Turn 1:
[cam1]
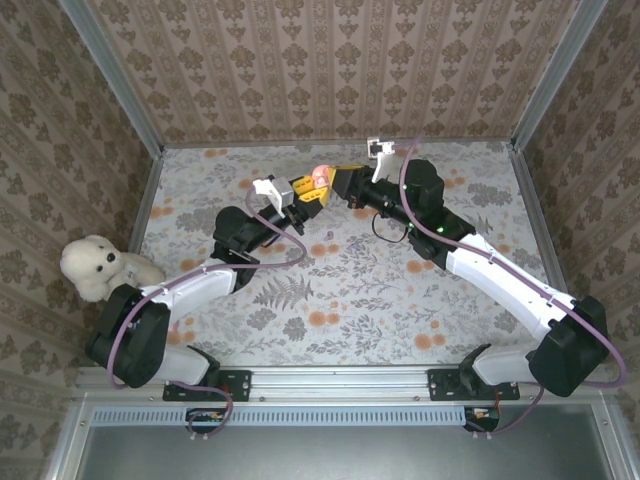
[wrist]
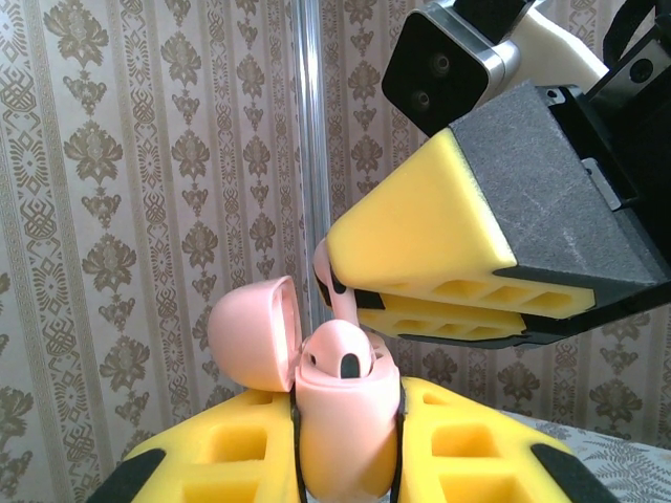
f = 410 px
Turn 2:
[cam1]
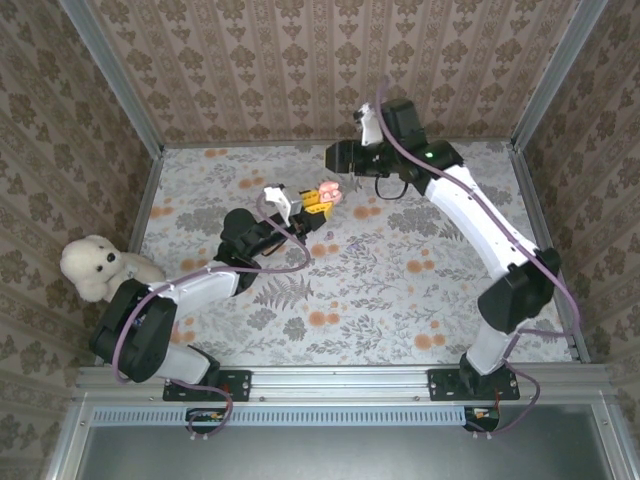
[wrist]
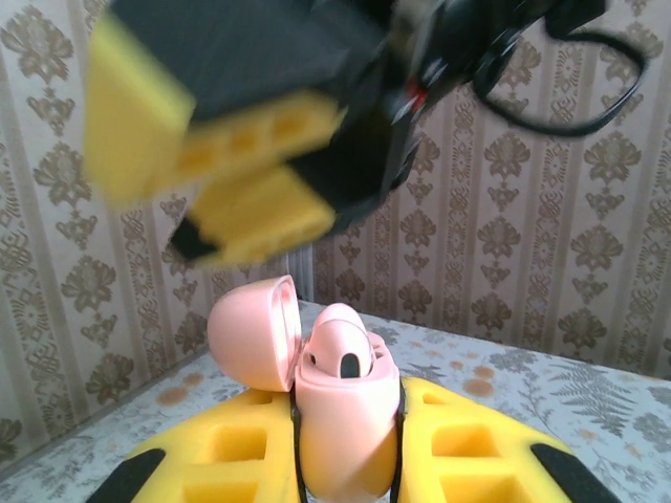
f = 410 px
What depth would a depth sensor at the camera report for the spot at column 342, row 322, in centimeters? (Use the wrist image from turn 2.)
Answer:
7.9 cm
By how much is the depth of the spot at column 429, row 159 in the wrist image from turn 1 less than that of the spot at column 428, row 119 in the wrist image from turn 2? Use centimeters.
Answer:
59.8 cm
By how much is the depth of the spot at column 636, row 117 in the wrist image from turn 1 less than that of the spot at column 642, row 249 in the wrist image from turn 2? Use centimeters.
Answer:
47.3 cm
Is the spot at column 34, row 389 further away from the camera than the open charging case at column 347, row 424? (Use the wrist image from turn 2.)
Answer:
Yes
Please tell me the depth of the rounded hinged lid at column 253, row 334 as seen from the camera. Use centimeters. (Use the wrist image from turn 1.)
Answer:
7.4 cm
